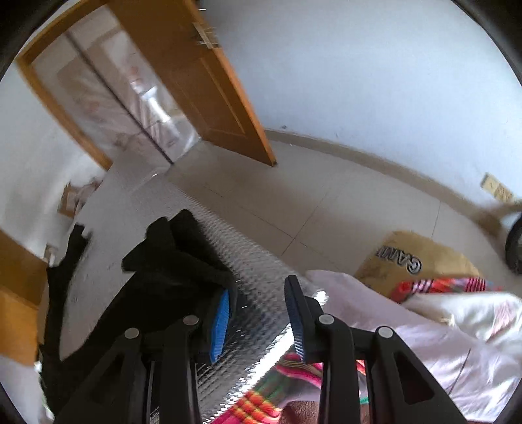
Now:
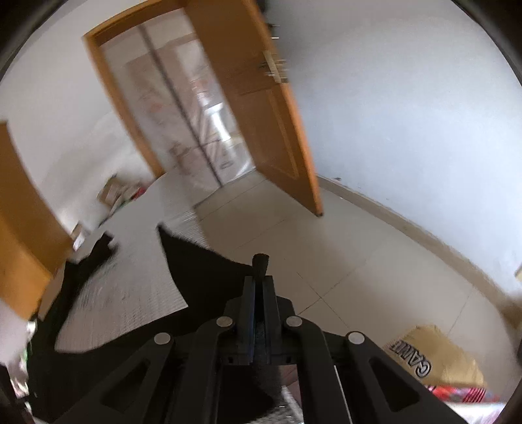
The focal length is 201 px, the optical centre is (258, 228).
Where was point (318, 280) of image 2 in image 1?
[287, 224]
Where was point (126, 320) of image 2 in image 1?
[117, 283]
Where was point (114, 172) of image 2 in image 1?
[67, 180]
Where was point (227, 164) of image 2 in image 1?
[173, 141]
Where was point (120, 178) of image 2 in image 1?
[75, 184]
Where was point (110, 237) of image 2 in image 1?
[82, 226]
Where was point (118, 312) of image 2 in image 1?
[107, 283]
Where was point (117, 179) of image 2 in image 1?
[72, 186]
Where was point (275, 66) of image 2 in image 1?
[205, 34]
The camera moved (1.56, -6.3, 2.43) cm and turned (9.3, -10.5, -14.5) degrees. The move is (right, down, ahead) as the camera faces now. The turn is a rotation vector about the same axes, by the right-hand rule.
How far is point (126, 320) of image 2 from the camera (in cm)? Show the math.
Match in image 1: (117, 283)
Lens distortion: too large to triangulate
Depth: about 21.6 cm
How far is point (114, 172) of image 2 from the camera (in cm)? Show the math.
Match in image 1: (67, 180)
Lens distortion: too large to triangulate
Depth: about 121.7 cm
